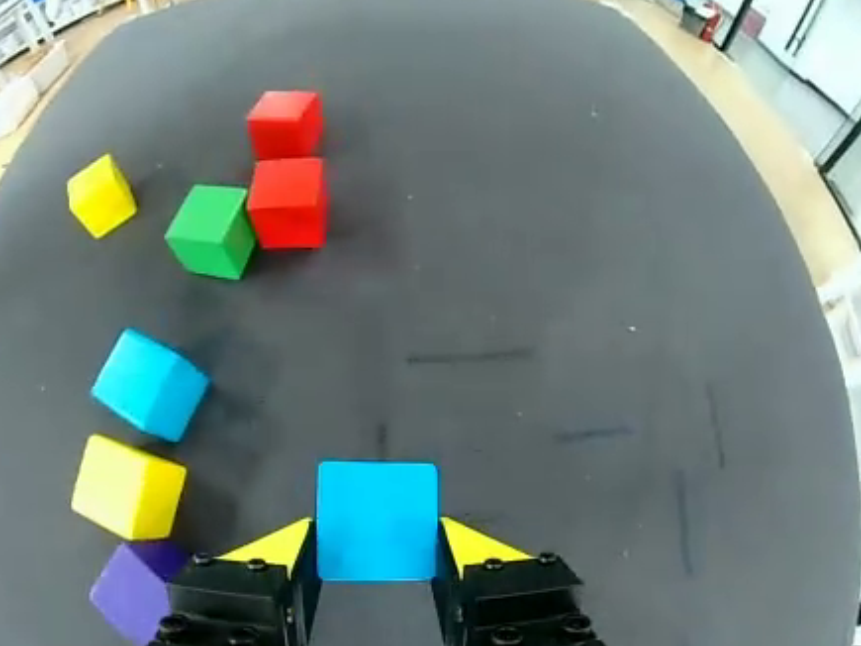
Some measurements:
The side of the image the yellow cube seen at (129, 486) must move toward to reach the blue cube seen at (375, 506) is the right.
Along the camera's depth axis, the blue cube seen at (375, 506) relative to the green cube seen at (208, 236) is closer.
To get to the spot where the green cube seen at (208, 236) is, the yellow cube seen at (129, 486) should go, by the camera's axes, 1.4 centimetres to the right, 9.4 centimetres up and 3.5 centimetres forward.
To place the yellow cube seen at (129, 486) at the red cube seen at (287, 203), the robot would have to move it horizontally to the right in the image.
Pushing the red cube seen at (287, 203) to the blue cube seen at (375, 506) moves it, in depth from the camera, closer
